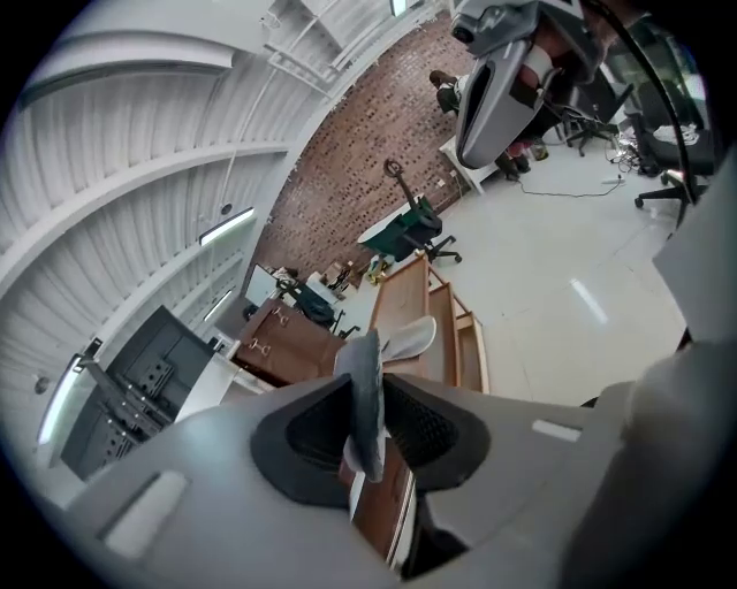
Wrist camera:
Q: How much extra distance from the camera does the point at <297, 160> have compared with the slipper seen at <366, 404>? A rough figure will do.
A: approx. 2.4m
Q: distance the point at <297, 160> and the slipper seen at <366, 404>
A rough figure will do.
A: approx. 3.5m
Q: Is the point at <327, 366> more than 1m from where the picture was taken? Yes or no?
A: no
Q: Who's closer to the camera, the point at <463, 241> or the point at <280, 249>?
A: the point at <463, 241>
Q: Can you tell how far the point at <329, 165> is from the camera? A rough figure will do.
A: approx. 2.5m
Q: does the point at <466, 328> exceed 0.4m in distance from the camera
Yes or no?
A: yes
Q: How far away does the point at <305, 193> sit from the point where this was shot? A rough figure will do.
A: approx. 2.8m
